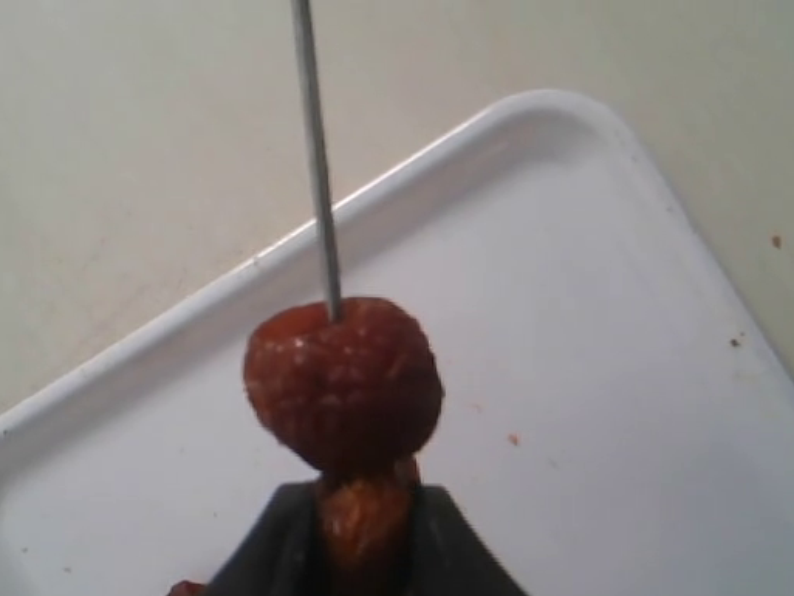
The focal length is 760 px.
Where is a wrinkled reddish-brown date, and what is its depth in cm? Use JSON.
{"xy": [347, 390], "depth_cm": 10.4}
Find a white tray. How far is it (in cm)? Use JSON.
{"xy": [669, 499], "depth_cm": 22.8}
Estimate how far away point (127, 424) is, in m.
0.26
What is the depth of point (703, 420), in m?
0.23
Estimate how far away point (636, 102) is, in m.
0.23
